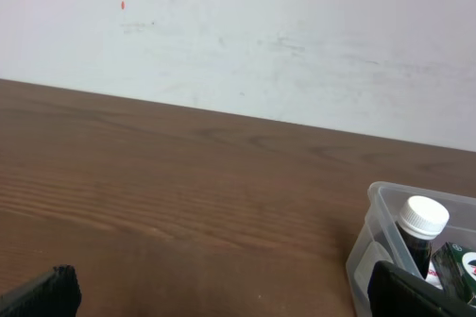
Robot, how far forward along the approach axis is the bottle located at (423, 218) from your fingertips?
11.8 centimeters

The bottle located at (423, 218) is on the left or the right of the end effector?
Right

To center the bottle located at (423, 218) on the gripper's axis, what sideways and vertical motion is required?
Right 15.5 centimeters / down 6.0 centimeters

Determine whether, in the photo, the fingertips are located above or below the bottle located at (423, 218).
Below

